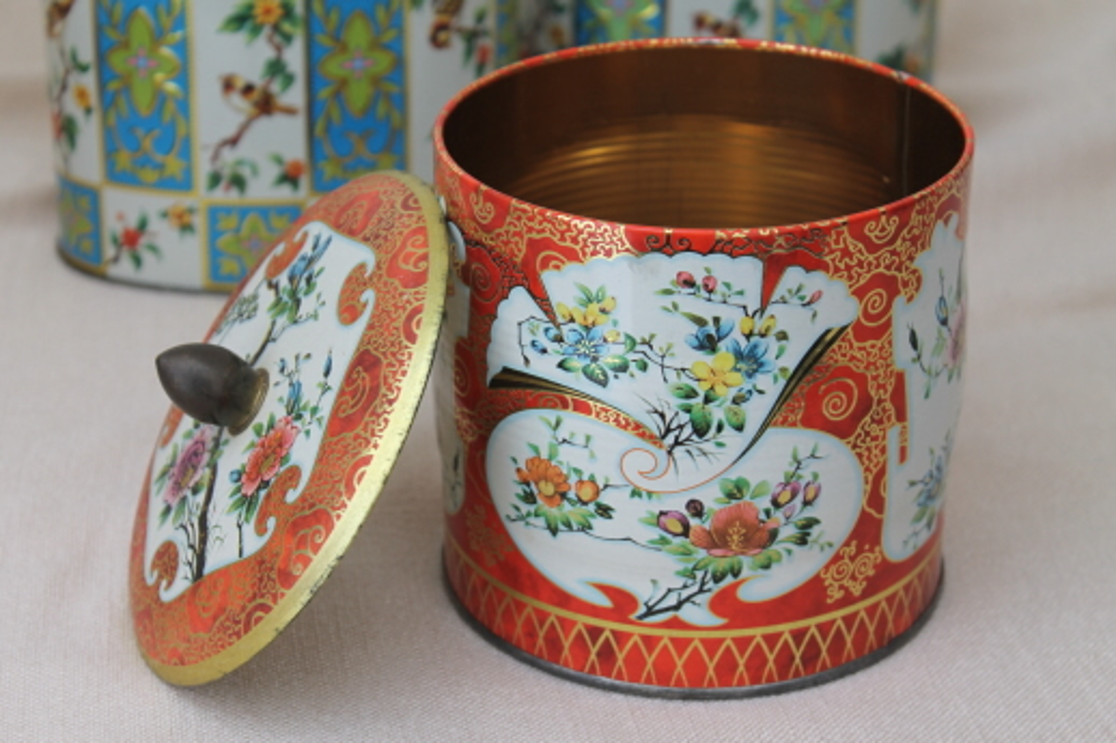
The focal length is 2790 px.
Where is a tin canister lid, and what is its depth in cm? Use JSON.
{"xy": [285, 427], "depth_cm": 57.1}
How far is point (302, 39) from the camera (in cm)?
74.1
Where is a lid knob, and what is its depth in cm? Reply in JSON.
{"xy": [212, 384], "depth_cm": 57.9}
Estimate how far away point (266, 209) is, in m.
0.765
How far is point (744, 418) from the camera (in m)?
0.558
